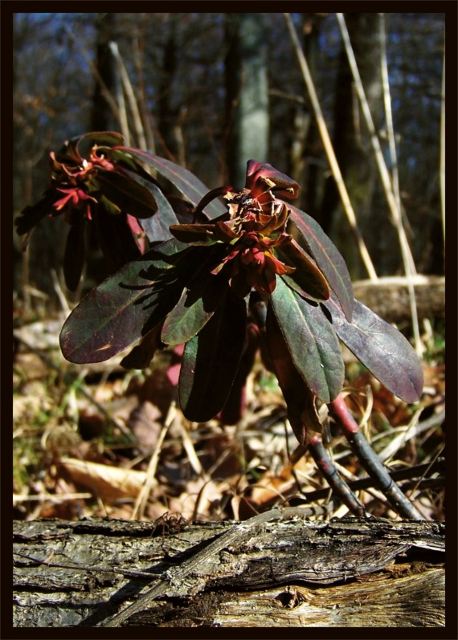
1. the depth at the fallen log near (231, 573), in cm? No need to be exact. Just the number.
51
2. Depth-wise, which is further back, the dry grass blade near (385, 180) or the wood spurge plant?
dry grass blade
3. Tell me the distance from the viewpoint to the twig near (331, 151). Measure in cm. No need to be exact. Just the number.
78
